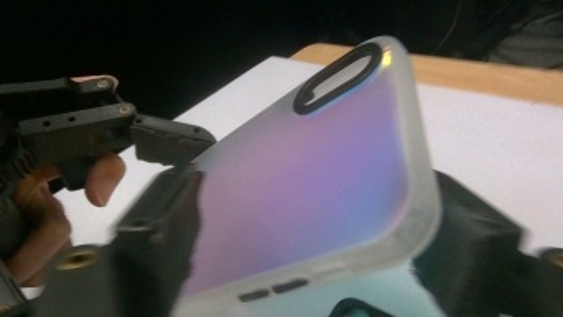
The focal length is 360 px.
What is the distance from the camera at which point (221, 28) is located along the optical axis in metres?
1.215

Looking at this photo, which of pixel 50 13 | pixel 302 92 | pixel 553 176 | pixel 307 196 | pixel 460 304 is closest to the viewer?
pixel 460 304

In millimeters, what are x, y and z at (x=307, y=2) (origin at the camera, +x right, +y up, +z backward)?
(101, 635, -1478)

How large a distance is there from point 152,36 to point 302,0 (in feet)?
2.302

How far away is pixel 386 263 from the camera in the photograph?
2.88 inches

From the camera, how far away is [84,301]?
58mm

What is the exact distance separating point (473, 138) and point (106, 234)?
0.381 metres

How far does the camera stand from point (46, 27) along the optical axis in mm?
822

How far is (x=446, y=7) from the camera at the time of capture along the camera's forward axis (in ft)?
4.536

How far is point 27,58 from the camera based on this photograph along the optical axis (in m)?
0.808

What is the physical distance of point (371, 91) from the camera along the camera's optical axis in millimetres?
97

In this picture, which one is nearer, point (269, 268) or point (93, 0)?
point (269, 268)

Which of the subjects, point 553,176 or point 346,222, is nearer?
point 346,222

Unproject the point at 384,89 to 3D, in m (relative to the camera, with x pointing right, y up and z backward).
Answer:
(0.026, 0.018, -0.094)

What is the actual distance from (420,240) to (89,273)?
0.064 m

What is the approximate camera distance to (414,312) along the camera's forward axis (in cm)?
23.0

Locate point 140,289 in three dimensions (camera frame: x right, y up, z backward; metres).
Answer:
(-0.031, -0.029, -0.075)

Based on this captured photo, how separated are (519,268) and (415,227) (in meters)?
0.020

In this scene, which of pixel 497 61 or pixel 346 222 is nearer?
pixel 346 222

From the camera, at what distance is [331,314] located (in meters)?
0.232

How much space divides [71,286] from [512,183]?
12.49 inches

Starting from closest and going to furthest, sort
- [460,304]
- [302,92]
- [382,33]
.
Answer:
1. [460,304]
2. [302,92]
3. [382,33]

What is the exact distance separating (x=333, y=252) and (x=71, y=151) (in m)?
0.140
